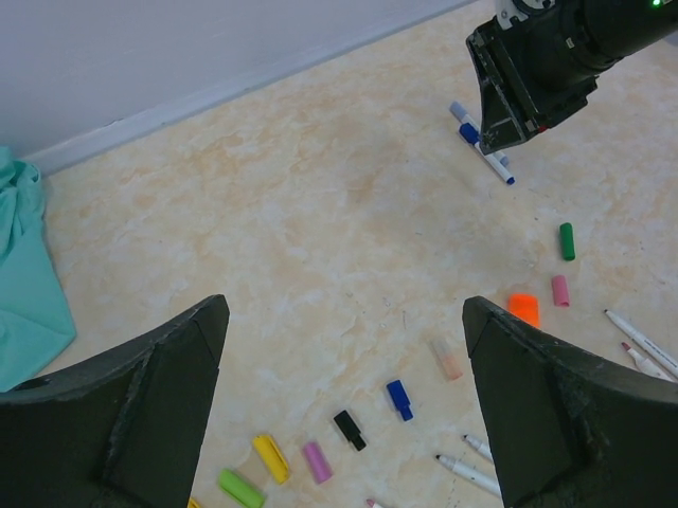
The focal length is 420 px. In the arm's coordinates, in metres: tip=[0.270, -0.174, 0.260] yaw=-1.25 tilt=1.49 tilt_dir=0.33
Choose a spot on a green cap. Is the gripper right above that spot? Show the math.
Green cap: at (231, 484)
Going straight down, the gripper lands at: (372, 444)
Offset right in the picture ≈ -0.113 m
Offset up in the picture ≈ -0.031 m
Picture right, in the arm's axes = (cos(yaw), sin(yaw)) = (cos(-1.25), sin(-1.25)) = (0.315, -0.949)
Picture up, in the arm's axes = (-sin(yaw), cos(yaw)) = (0.949, 0.315)
Move = offset right · picture right + offset up · picture up = -0.113 · (0.315, -0.949) + (-0.031) · (0.949, 0.315) = (-0.065, 0.097) m
New position = tip + move = (0.270, -0.174) + (-0.065, 0.097) = (0.205, -0.077) m
Distance to move = √((-0.065)² + 0.097²) = 0.117 m
Lined up (within 0.02 m)? 0.117 ≥ 0.02, so no
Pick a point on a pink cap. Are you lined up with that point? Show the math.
Pink cap: at (314, 455)
Going straight down, the gripper lands at: (372, 444)
Offset right in the picture ≈ -0.048 m
Offset up in the picture ≈ -0.009 m
Picture right, in the arm's axes = (cos(yaw), sin(yaw)) = (cos(-1.25), sin(-1.25)) = (0.315, -0.949)
Picture up, in the arm's axes = (-sin(yaw), cos(yaw)) = (0.949, 0.315)
Move = offset right · picture right + offset up · picture up = -0.048 · (0.315, -0.949) + (-0.009) · (0.949, 0.315) = (-0.024, 0.043) m
New position = tip + move = (0.270, -0.174) + (-0.024, 0.043) = (0.246, -0.131) m
Distance to move = √((-0.024)² + 0.043²) = 0.049 m
Lined up (within 0.02 m)? 0.049 ≥ 0.02, so no
